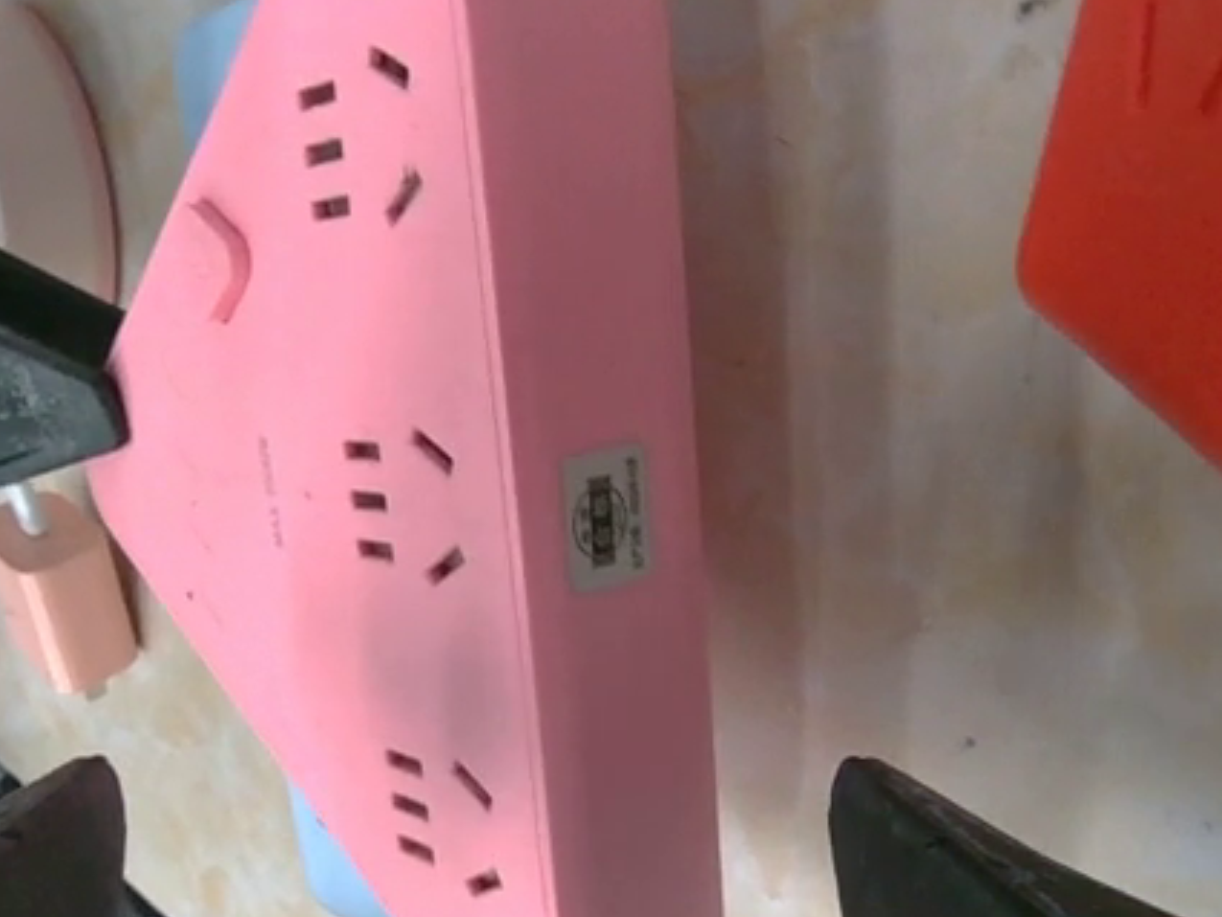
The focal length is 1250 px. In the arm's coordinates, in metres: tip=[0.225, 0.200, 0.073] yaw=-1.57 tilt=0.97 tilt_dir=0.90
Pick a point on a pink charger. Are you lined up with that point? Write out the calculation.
Pink charger: at (398, 490)
Where the gripper would land if lowered straight down: (494, 777)
Gap right in the image ≈ -0.016 m
Gap up in the image ≈ 0.032 m
Image right, in the arm's axes = (cos(yaw), sin(yaw)) = (cos(-1.57), sin(-1.57)) = (0.001, -1.000)
Image up, in the arm's axes = (-sin(yaw), cos(yaw)) = (1.000, 0.001)
Move = gap right * image right + gap up * image up = -0.016 * (0.001, -1.000) + 0.032 * (1.000, 0.001) = (0.032, 0.016) m
New position = tip + move = (0.225, 0.200) + (0.032, 0.016) = (0.257, 0.216) m
Distance to move = sqrt(0.032^2 + 0.016^2) = 0.036 m
Lined up (within 0.02 m)? 0.036 >= 0.02, so no
